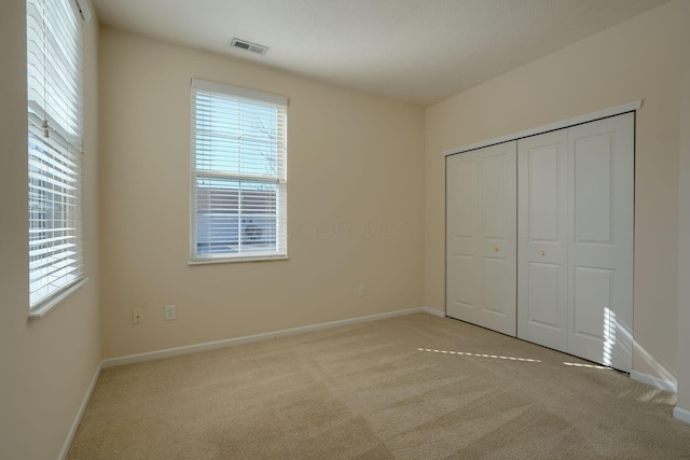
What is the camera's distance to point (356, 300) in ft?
13.0

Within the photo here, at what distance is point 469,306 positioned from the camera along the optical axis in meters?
3.93

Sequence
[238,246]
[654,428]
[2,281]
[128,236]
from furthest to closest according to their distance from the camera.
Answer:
[238,246], [128,236], [654,428], [2,281]

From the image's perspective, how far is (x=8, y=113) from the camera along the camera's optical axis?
1098 mm

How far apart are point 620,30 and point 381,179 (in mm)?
2518

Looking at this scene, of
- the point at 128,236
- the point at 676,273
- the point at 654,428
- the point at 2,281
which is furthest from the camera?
the point at 128,236

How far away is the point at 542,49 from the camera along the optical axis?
298 centimetres

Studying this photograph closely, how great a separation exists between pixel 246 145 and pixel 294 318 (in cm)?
190

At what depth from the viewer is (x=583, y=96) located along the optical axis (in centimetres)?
283

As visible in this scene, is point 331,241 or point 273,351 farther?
point 331,241

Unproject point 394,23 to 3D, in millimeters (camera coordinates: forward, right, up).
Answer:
(2629, 400, 1686)

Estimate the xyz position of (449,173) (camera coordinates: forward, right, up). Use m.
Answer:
(4.16, 1.34, 0.72)

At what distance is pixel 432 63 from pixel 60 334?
362cm

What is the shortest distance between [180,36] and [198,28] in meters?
0.24

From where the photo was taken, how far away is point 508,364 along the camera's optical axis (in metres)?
2.77

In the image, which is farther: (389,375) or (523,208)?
(523,208)

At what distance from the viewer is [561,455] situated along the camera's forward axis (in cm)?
168

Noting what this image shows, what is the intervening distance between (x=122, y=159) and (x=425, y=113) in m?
3.62

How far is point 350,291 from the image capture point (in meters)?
3.92

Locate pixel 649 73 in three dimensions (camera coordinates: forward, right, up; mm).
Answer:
(2441, 2304, 1183)

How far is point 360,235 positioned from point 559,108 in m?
2.38

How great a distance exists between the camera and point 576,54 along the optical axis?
113 inches
